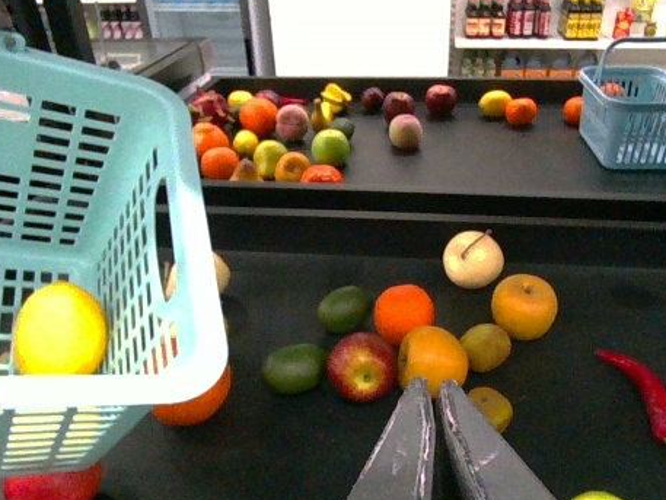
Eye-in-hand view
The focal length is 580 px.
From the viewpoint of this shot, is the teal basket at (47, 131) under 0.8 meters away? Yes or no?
yes
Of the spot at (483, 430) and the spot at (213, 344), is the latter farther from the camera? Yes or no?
yes
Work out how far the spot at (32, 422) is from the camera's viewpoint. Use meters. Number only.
0.326
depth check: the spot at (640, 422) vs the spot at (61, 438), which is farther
spot at (640, 422)
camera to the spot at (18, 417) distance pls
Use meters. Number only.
0.318
